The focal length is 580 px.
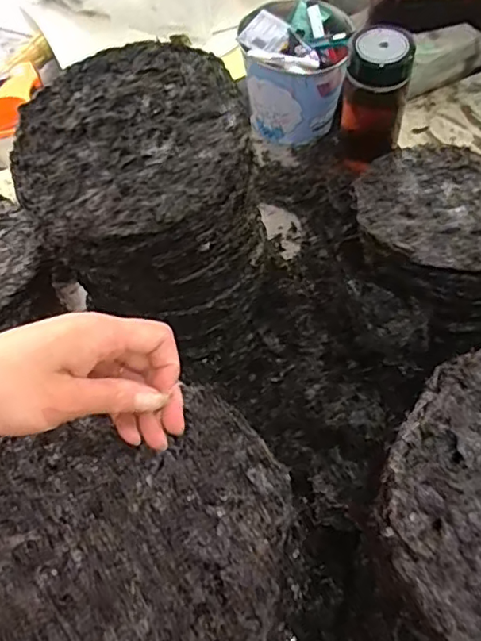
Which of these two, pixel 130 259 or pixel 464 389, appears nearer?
pixel 464 389

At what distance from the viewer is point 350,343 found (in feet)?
2.077

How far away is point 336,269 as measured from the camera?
2.275 feet

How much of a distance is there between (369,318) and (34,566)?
41.2 centimetres

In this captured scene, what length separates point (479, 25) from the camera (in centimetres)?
86.8

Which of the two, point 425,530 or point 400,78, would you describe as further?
point 400,78

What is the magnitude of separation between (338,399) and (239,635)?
0.952ft

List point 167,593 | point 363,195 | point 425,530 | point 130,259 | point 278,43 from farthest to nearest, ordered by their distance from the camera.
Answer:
point 278,43
point 363,195
point 130,259
point 167,593
point 425,530

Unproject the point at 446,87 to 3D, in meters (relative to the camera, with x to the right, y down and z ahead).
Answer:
(0.319, -0.361, 0.889)

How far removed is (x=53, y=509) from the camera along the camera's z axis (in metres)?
0.365

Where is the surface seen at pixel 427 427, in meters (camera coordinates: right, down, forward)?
(0.106, 0.061, 0.329)

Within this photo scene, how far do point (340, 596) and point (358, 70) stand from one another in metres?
0.573

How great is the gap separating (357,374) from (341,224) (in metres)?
0.208

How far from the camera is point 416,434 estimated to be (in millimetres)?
326

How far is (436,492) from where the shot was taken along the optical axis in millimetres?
311

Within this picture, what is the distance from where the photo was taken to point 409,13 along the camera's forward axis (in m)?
0.832

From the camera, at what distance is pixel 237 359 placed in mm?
666

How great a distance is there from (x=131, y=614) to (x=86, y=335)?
16.3cm

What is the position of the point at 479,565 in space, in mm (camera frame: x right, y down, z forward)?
(121, 125, 296)

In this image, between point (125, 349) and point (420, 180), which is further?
point (420, 180)

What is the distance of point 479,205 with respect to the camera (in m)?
0.632

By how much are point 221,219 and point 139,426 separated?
206 mm

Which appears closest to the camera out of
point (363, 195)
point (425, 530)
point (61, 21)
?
point (425, 530)
